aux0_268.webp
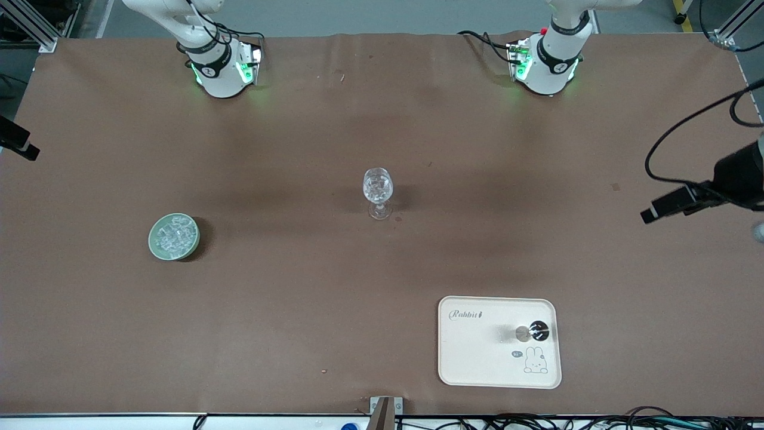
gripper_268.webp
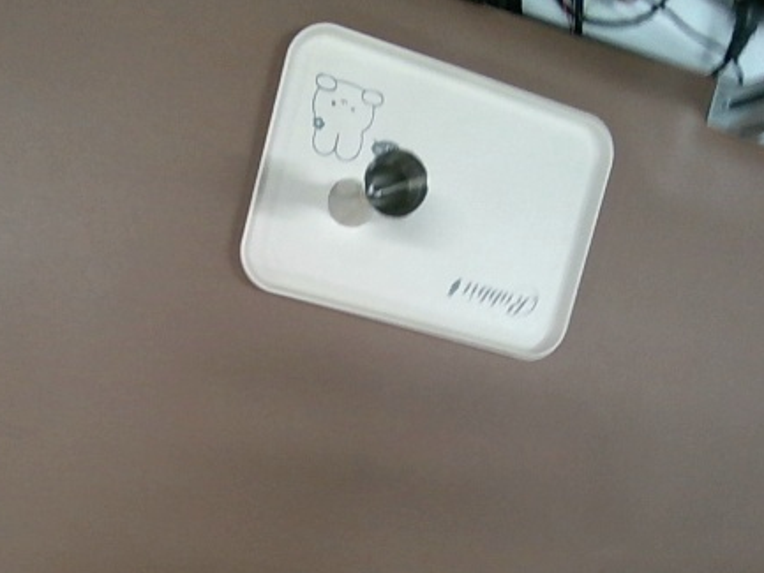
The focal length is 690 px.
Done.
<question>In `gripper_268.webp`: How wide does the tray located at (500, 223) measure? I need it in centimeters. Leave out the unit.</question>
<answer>31.0</answer>
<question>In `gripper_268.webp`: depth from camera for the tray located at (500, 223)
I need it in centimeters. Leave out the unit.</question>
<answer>60.8</answer>
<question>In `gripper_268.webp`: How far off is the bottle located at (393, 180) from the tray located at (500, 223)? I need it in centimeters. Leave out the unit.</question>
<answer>18.3</answer>
